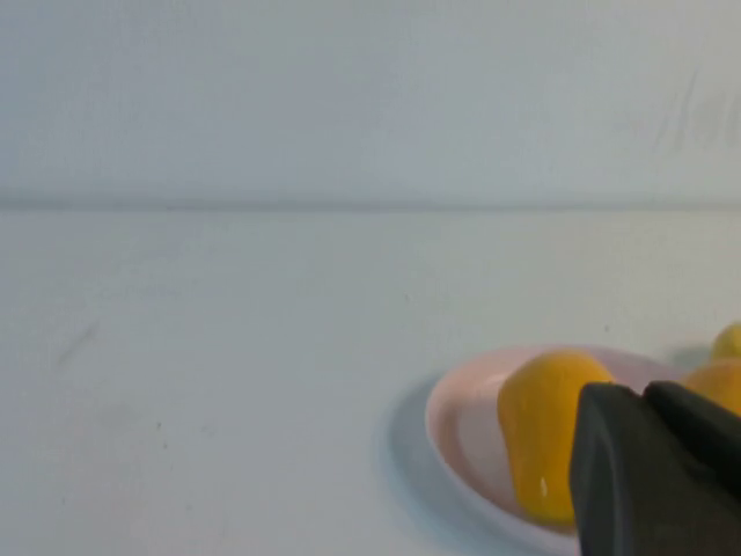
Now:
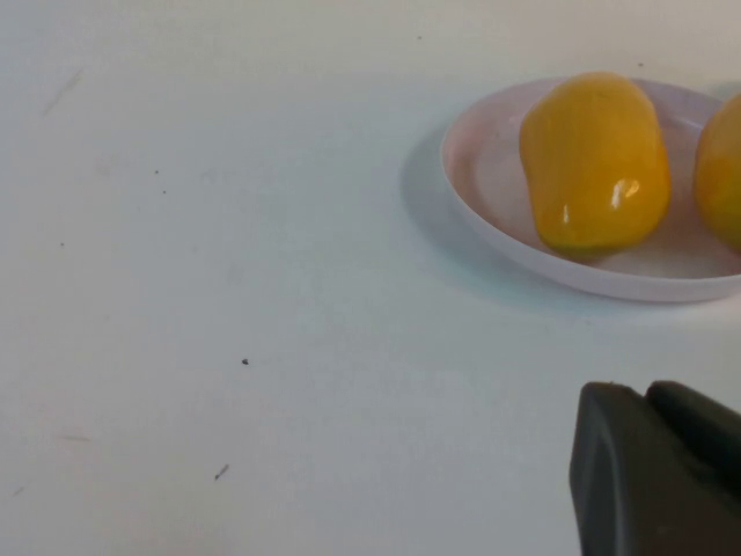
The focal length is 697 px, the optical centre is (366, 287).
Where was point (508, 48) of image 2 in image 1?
[485, 309]
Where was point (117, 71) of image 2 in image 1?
[131, 323]
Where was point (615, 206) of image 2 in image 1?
hidden
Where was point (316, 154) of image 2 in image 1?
[311, 409]
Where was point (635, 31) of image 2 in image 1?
[596, 298]
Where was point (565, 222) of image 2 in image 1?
[544, 496]
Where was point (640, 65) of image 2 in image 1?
[603, 330]
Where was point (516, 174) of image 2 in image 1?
[497, 435]
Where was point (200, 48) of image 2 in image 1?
[208, 302]
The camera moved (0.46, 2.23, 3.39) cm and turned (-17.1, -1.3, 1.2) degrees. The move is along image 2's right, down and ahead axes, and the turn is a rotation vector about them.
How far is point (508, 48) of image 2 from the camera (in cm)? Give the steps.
In image 1: (485, 309)
Lens distortion: small
Without the rotation = (485, 309) rotated by (17.1, 1.3, -1.2) degrees = (504, 93)
Parallax in y = 93 − 48 = 45 px
Pixels from centre = 93 − 287 = -194 px
Depth = (focal length × move down − pixels from centre × move ahead) / parallax = (697 × 2.23 − (-194) × 3.39) / 45 = (1554.31 − (-657.66)) / 45 = 2211.97 / 45 = 49.2 cm
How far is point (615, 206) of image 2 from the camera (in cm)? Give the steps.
In image 1: hidden, so can't triangulate
Estimated depth ≈ 28.5 cm
